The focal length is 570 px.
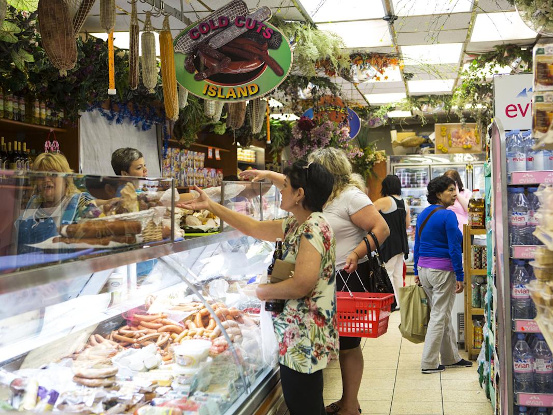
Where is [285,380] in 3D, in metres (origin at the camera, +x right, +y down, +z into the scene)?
(0.05, 0.91, 3.02)

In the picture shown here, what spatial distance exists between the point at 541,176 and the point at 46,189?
2.64 meters

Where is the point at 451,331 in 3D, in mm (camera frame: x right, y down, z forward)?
(1689, 1197, 5480)

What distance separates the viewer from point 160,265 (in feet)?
10.1

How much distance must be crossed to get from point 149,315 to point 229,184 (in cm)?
104

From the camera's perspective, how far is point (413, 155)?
1265cm

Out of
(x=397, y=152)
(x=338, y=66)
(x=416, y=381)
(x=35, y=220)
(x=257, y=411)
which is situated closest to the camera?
(x=35, y=220)

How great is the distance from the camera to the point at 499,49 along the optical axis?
7192 mm

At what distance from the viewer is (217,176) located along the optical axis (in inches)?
366

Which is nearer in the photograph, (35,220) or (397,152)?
(35,220)

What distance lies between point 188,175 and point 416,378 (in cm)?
441

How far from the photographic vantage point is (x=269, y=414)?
346 cm

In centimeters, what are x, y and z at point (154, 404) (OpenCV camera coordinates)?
(-54, 88, 255)

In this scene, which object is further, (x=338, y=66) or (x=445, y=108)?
(x=445, y=108)

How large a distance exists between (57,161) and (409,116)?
10.8 m

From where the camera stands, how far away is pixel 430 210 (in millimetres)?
5573

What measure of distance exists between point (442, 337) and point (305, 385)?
2.82 metres

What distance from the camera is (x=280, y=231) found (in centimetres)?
354

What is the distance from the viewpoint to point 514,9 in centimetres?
560

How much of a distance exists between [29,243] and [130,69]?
2014 millimetres

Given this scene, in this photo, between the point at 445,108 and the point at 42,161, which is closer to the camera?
the point at 42,161

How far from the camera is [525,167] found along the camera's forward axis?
11.0 ft

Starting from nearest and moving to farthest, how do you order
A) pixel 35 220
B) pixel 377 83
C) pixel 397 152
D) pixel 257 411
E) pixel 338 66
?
pixel 35 220 < pixel 257 411 < pixel 338 66 < pixel 377 83 < pixel 397 152
